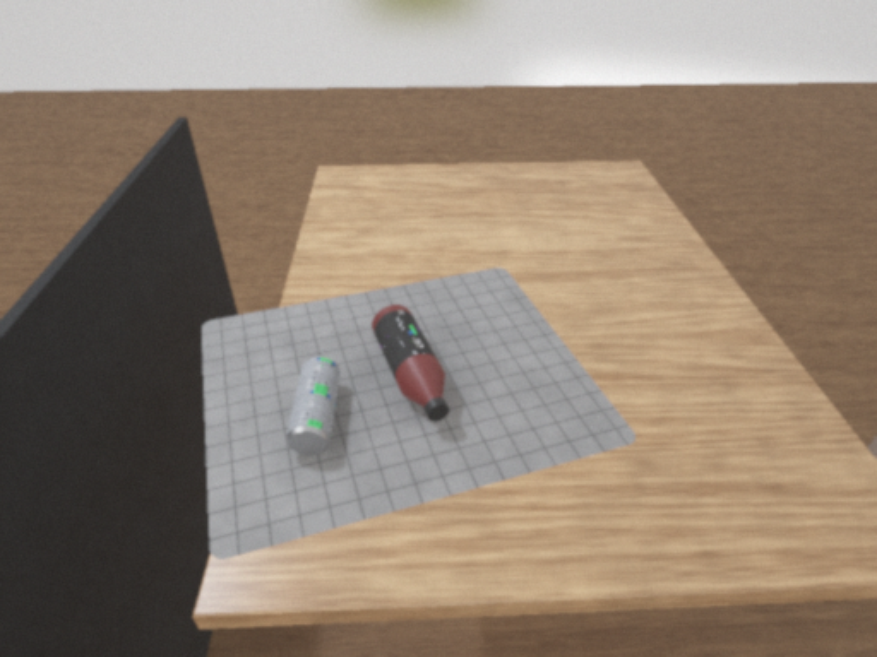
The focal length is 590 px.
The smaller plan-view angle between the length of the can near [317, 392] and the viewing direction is 2°.
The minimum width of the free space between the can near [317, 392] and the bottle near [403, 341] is 7 cm.
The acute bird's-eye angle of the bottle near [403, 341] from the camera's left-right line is 69°.
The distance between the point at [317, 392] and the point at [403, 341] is 14 cm.
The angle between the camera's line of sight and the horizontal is 38°.
